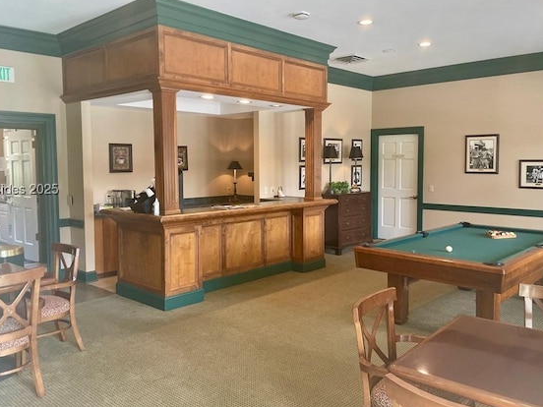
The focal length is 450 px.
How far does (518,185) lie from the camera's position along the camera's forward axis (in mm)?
7078

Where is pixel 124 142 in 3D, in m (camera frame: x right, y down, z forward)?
(-2.33, -0.98, 7.20)

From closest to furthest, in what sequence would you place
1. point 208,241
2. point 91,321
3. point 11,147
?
1. point 91,321
2. point 208,241
3. point 11,147

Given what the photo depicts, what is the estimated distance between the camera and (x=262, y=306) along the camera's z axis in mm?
5035

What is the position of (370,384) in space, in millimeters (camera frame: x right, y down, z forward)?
(514, 941, 2341)

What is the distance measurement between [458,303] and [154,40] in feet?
14.4

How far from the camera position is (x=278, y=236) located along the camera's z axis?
6417 millimetres

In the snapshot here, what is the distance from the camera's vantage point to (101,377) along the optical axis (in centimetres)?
343

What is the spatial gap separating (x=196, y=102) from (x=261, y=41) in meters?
2.21

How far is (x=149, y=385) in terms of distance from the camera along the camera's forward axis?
330cm

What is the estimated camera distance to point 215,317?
185 inches

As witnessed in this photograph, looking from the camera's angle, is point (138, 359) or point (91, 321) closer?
point (138, 359)

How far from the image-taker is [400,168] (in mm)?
8605

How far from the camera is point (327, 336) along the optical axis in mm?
4128

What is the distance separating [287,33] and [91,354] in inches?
170

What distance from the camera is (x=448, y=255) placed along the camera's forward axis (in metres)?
3.91

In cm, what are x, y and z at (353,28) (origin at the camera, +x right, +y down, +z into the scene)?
(102, -217, 548)

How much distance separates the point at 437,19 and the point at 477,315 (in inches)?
133

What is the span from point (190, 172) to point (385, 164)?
3796 mm

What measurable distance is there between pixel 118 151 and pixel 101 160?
0.99 ft

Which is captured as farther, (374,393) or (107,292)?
(107,292)

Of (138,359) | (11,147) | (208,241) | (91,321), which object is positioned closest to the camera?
(138,359)

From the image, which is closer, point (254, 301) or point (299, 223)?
point (254, 301)
